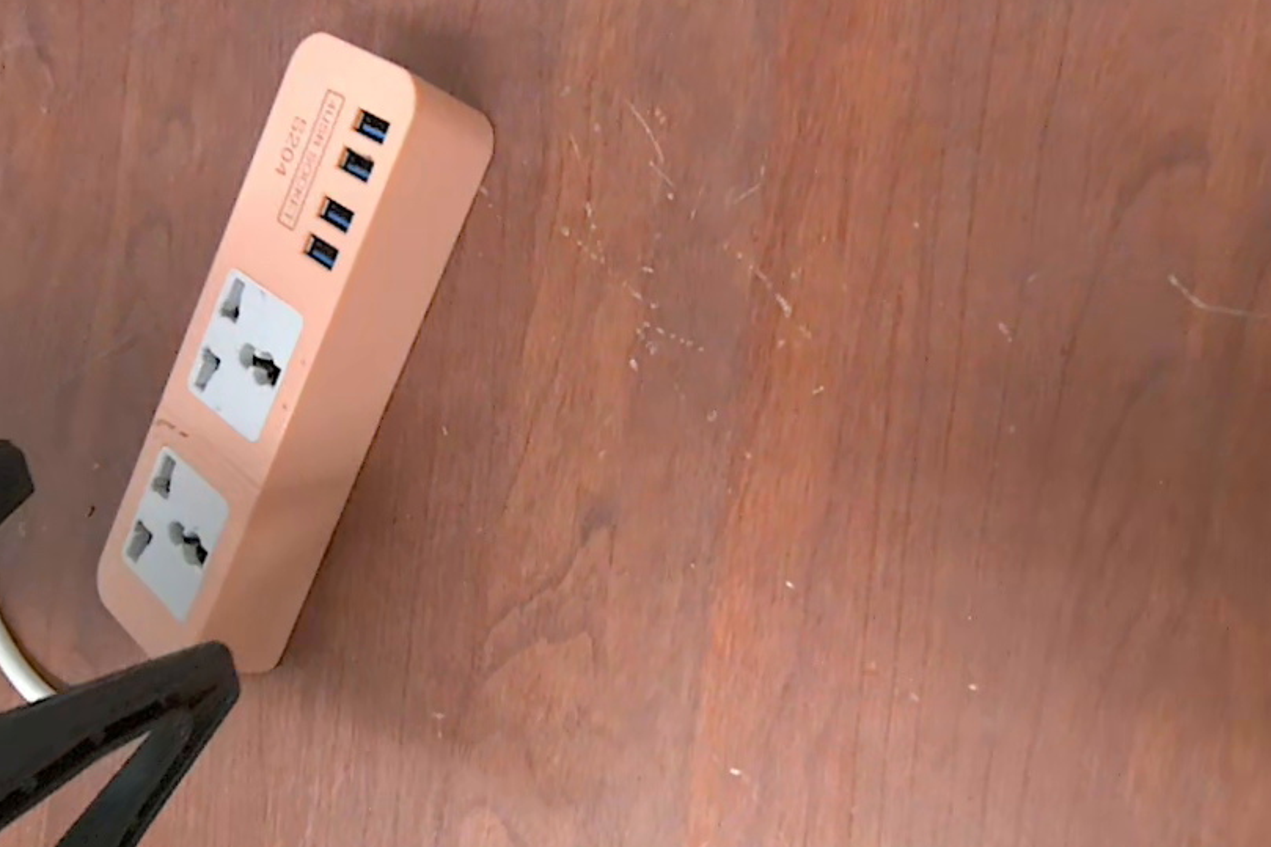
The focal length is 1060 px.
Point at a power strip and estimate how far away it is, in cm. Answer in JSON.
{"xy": [365, 176], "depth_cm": 26.2}
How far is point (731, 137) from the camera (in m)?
0.24
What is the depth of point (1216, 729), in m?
0.18
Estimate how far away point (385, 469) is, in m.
0.29
